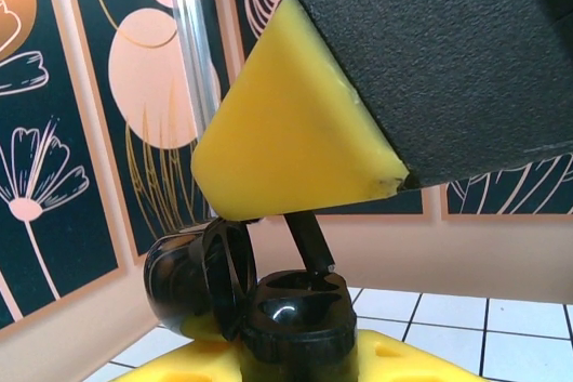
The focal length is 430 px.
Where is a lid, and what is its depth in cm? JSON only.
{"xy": [201, 277], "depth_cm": 7.3}
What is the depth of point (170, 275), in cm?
7.5
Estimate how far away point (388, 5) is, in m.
0.06
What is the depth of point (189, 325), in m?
0.07
